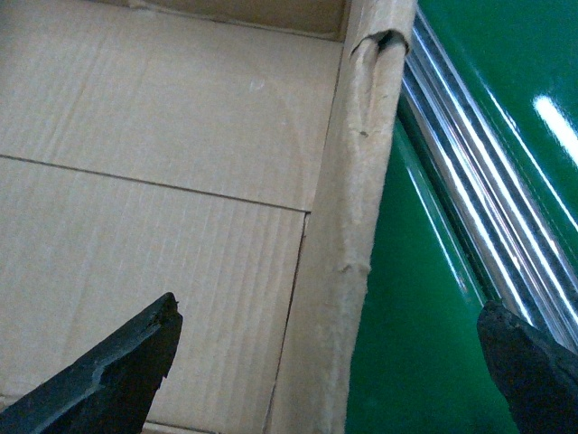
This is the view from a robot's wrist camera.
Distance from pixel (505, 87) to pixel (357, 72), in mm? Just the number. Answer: 346
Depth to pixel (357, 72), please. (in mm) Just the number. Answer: 86
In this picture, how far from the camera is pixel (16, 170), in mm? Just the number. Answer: 246
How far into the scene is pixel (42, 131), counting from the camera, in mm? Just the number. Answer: 256
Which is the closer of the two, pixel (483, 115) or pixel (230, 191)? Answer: pixel (230, 191)
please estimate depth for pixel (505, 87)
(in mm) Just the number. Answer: 355
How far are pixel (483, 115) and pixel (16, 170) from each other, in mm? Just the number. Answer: 386
